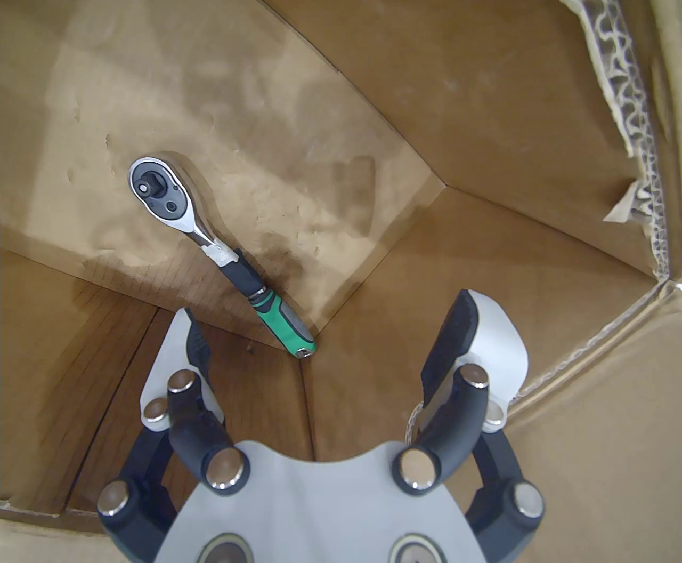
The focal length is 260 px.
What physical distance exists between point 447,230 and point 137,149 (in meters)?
0.21

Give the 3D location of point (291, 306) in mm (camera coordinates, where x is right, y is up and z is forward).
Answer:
(-39, -21, 250)

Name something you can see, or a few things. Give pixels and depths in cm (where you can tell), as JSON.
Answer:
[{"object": "box", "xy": [480, 106]}, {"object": "ratchet", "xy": [224, 257], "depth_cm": 18.8}]

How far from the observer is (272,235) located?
0.20 m

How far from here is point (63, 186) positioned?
156mm

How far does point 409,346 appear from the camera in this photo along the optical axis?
175 mm

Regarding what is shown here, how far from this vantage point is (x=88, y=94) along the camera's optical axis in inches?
5.21

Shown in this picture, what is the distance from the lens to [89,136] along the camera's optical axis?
0.472 ft

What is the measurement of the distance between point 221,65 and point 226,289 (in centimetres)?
16.0

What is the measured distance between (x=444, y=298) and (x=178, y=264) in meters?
0.20

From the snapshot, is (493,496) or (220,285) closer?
(493,496)

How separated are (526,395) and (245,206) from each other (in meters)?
0.20

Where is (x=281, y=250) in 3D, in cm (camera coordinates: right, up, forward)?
(-4.2, 2.8, 21.4)

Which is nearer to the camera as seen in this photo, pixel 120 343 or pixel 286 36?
pixel 286 36

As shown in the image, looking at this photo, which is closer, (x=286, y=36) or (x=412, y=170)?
(x=286, y=36)

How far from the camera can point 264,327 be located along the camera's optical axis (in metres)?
0.26

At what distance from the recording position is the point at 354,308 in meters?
0.24

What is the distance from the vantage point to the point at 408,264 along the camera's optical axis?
8.25 inches
